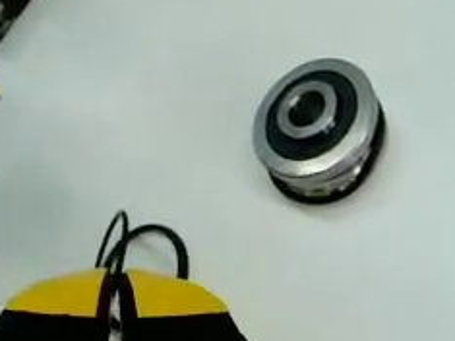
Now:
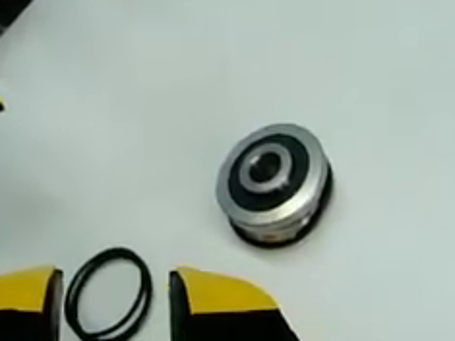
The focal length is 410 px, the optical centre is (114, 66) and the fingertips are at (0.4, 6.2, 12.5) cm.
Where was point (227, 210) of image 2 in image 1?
[267, 161]
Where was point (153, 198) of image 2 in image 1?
[183, 162]
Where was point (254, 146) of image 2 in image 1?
[292, 86]
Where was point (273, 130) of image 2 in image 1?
[312, 67]
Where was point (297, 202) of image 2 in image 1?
[346, 146]
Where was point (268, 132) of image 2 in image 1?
[305, 70]
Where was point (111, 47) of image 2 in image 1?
[124, 16]
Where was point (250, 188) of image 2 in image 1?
[292, 134]
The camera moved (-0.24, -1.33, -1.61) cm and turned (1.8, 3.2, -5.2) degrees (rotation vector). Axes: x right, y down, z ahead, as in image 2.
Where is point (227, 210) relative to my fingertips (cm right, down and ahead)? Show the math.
Match in image 1: (267, 161)
Lens distortion: too large to triangulate
Depth ≈ 13.6 cm
Right of the camera ≈ 4.0 cm
Down from the camera ≈ 5.1 cm
From the fingertips = (right, down, depth) - fingertips = (4.0, 5.1, 13.6) - (0.4, 6.2, 12.5) = (3.6, -1.1, 1.1) cm
Between the fingers? maybe
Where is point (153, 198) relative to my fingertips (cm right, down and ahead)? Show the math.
Match in image 1: (183, 162)
Lens distortion: too large to triangulate
Depth ≈ 18.8 cm
Right of the camera ≈ 1.9 cm
Down from the camera ≈ 6.3 cm
From the fingertips = (right, down, depth) - fingertips = (1.9, 6.3, 18.8) - (0.4, 6.2, 12.5) = (1.5, 0.1, 6.3) cm
Between the fingers? no
